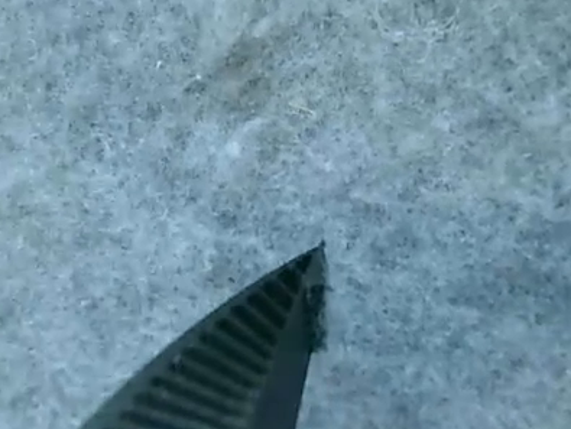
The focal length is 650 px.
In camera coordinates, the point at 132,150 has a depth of 15.6 centimetres.
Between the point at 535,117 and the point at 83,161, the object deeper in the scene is the point at 83,161.
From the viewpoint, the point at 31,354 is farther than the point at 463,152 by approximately 4.3 centimetres.
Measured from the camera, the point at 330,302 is 13.8 centimetres away.
